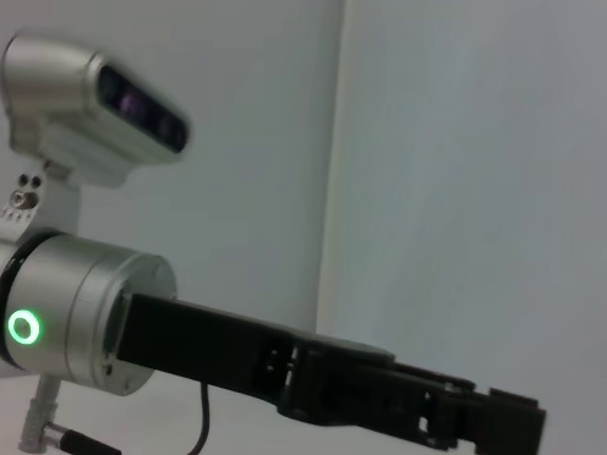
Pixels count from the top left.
Q1. How far into the scene is the spot at (405, 355), counting from the camera (centimeters)? Number only.
A1. 66

Q2. Depth estimate for the spot at (510, 99), please. Use centimeters. Number only.
A2. 57

Q3. Is the spot at (588, 212) nearer than 89 cm to the camera or not? Reply YES or NO.
A3. YES

Q4. Is the spot at (384, 23) or is the spot at (547, 27) the farther one from the camera?
A4. spot at (384, 23)

Q5. Estimate the camera's range to the spot at (577, 350). Use centimeters. Number only.
A5. 51

Q6. Give me the range from the camera to the spot at (519, 133). Use centimeters. Number only.
A6. 56

Q7. Straight-line distance, the spot at (577, 350) to the spot at (519, 133) (centimeters)? Number only.
A7. 16

